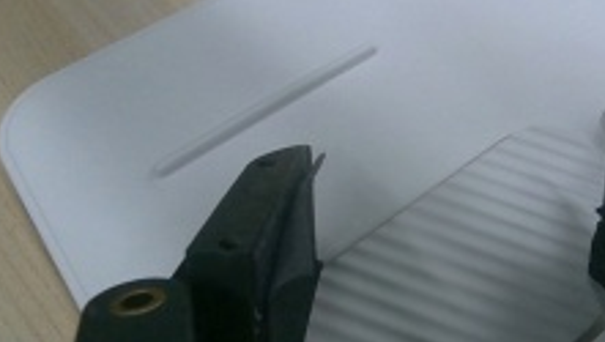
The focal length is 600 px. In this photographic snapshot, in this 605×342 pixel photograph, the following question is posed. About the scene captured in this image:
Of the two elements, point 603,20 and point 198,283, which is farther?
point 603,20

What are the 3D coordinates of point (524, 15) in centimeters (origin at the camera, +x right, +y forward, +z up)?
(5.5, 14.1, 3.9)

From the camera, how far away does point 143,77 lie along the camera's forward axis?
0.145 meters

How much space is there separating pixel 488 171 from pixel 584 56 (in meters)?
0.042

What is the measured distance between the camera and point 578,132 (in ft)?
0.398

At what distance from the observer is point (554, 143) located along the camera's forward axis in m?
0.120

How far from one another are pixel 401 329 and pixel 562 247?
0.036m

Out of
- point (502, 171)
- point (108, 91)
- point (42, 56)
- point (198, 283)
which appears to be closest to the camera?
point (198, 283)

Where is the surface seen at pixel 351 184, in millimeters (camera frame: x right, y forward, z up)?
(10, 123, -3)

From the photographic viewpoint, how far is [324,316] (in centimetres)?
11.1

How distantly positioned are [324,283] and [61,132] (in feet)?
0.225

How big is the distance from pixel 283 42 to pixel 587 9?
77 mm

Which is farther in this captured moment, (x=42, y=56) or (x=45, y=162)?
(x=42, y=56)

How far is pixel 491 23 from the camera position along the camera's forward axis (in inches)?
5.55

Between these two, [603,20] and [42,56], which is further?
[42,56]

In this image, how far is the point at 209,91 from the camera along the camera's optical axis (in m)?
0.140

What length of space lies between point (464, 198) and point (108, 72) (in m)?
0.087

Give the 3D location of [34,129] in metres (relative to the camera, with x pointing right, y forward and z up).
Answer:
(-0.058, 0.142, 0.009)

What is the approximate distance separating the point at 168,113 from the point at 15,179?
3.6 cm

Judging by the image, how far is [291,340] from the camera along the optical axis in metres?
0.081

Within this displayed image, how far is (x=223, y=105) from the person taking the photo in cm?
13.8

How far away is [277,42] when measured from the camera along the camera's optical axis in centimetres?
14.5

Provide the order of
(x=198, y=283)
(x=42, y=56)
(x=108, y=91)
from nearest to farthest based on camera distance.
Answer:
(x=198, y=283)
(x=108, y=91)
(x=42, y=56)
